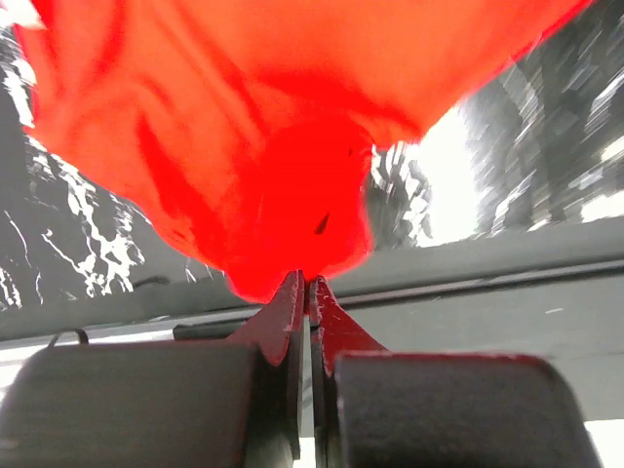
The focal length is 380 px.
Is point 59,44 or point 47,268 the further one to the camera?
point 47,268

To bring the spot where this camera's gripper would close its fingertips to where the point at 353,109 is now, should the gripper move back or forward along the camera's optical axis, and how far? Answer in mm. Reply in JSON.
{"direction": "forward", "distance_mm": 109}

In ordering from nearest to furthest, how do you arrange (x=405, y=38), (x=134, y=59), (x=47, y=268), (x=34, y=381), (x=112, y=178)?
(x=34, y=381) → (x=405, y=38) → (x=134, y=59) → (x=112, y=178) → (x=47, y=268)

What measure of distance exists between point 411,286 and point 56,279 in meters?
0.316

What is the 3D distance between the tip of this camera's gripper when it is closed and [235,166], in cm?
16.2

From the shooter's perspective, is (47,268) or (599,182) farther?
(47,268)

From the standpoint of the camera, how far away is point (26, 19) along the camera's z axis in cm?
28.0

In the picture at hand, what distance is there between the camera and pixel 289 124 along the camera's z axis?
10.39 inches

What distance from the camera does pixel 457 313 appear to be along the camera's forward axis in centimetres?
29.0

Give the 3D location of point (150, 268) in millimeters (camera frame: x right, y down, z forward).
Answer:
(-140, 27, 325)

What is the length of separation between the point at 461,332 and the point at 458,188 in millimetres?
112

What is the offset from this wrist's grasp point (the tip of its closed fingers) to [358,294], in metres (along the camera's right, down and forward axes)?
(0.038, 0.027, 0.156)

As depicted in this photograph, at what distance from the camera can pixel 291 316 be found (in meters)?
0.102

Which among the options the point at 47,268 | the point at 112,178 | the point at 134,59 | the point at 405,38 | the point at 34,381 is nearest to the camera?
the point at 34,381

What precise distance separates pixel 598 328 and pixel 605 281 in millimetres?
36

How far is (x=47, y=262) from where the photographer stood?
0.340 m

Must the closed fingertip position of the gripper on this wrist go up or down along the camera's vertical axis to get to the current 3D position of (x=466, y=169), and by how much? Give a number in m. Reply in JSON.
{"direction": "up", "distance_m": 0.067}

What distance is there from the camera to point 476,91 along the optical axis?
0.815 feet

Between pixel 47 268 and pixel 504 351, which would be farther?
pixel 47 268

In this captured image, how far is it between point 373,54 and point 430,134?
65mm

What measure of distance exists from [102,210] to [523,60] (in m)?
0.332

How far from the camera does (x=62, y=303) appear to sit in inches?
13.81

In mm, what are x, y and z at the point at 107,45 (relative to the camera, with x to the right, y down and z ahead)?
(-148, -139, 271)

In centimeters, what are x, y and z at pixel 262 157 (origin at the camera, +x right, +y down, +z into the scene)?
(-3.6, -5.7, 27.1)

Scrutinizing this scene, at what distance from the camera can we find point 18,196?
0.326 metres

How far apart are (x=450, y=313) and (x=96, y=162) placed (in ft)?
0.988

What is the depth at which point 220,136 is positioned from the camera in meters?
0.278
